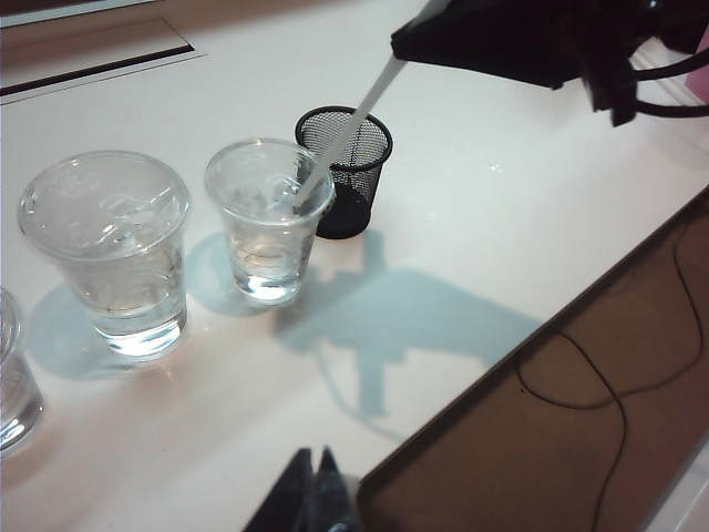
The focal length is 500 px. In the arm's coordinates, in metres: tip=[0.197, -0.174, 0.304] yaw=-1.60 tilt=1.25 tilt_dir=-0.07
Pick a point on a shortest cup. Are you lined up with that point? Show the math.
Shortest cup: at (255, 177)
Spot straight below the gripper: below the image
Gap right in the image ≈ -0.059 m
Gap up in the image ≈ 0.267 m
Image right, in the arm's axes = (cos(yaw), sin(yaw)) = (cos(-1.60), sin(-1.60)) = (-0.029, -1.000)
Image up, in the arm's axes = (-sin(yaw), cos(yaw)) = (1.000, -0.029)
Move = gap right · image right + gap up · image up = -0.059 · (-0.029, -1.000) + 0.267 · (1.000, -0.029) = (0.269, 0.051) m
New position = tip + move = (0.197, -0.174) + (0.269, 0.051) = (0.466, -0.123) m
Distance to move = √(0.269² + 0.051²) = 0.274 m
Lined up (within 0.02 m)? 0.274 ≥ 0.02, so no
